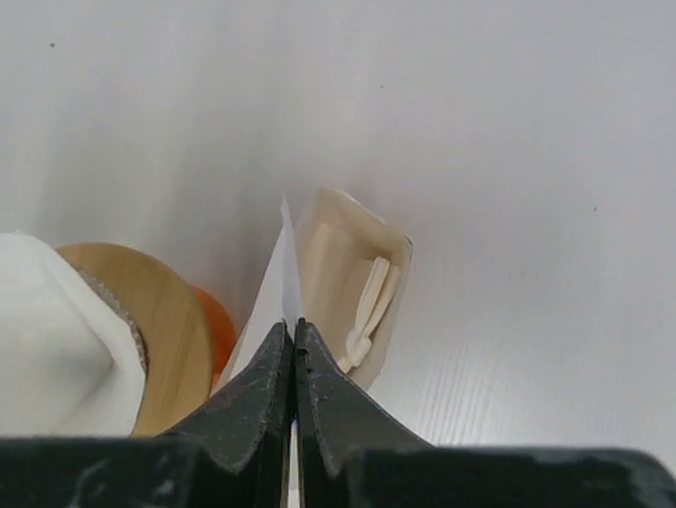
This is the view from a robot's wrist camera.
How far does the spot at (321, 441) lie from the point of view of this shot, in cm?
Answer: around 7.3 cm
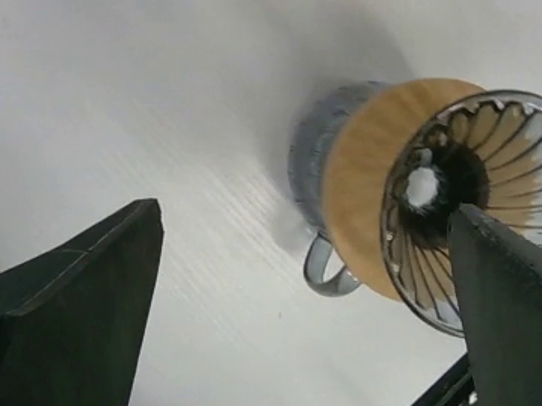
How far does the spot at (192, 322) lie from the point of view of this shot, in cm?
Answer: around 40.3 cm
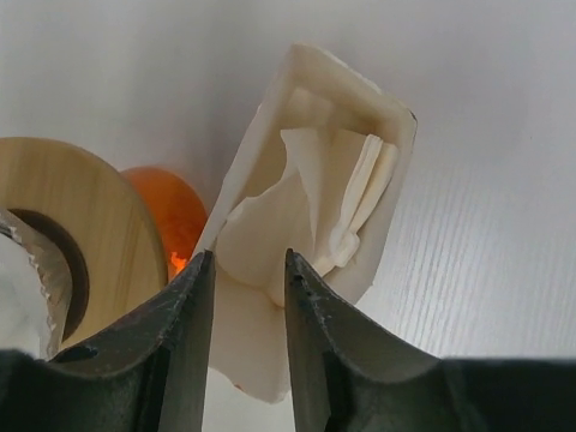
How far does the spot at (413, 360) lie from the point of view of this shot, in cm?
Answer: around 7.1 cm
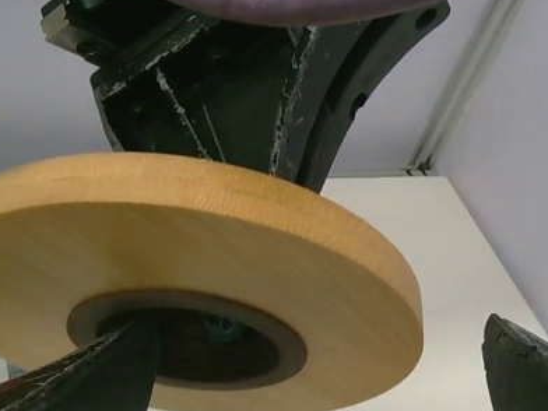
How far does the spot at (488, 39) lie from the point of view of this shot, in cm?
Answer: around 76.2 cm
